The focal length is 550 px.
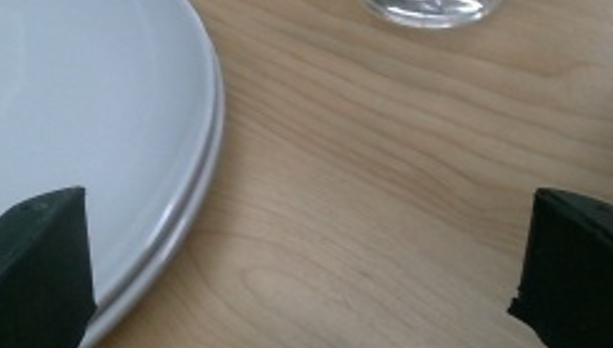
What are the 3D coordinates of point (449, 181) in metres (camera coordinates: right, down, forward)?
(0.044, 0.002, 0.174)

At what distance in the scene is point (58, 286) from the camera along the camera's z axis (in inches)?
3.06

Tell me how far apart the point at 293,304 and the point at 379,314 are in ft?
0.077

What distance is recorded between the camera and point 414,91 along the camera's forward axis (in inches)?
7.74

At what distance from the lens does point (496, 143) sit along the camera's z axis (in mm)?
181

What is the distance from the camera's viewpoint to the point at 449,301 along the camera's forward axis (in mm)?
151

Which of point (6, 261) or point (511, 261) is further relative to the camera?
point (511, 261)

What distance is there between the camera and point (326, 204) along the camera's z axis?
17.2 cm

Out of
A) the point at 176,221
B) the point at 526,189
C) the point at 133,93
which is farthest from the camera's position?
the point at 133,93

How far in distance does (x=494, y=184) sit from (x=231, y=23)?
4.84 inches

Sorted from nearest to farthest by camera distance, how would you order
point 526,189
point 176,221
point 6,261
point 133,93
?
point 6,261 < point 176,221 < point 526,189 < point 133,93

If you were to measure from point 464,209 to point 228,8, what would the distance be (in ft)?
0.430

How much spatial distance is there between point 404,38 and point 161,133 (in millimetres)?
100

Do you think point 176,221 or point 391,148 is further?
point 391,148

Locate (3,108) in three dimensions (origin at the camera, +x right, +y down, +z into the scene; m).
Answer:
(-0.117, -0.025, 0.201)

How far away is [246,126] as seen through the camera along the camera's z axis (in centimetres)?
19.3

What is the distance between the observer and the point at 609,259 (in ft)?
0.256

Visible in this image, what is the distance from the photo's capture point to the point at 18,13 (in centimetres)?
22.2

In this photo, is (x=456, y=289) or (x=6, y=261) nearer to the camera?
(x=6, y=261)

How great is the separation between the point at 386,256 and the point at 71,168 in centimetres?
11.0

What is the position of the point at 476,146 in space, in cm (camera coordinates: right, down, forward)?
(5.4, -0.9, 18.1)

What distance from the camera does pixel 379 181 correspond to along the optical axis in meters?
0.176

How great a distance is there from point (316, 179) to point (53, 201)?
0.106 meters
